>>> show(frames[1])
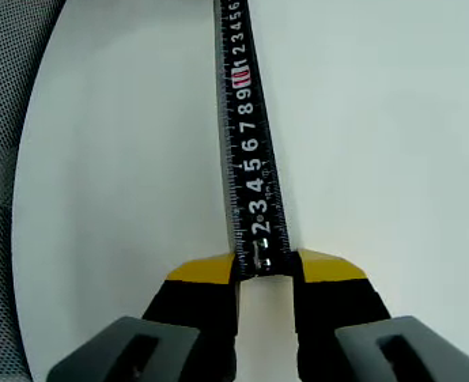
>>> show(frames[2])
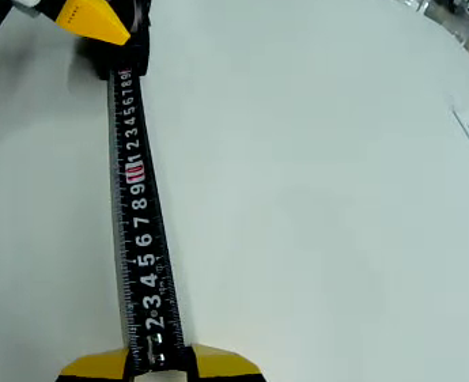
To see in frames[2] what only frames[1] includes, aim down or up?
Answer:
down
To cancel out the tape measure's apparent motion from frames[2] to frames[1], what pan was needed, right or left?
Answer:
right
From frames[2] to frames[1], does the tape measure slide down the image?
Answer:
no
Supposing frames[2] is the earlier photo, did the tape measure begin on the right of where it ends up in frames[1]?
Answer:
no
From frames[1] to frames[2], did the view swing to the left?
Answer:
no
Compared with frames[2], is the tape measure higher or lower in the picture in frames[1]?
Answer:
higher
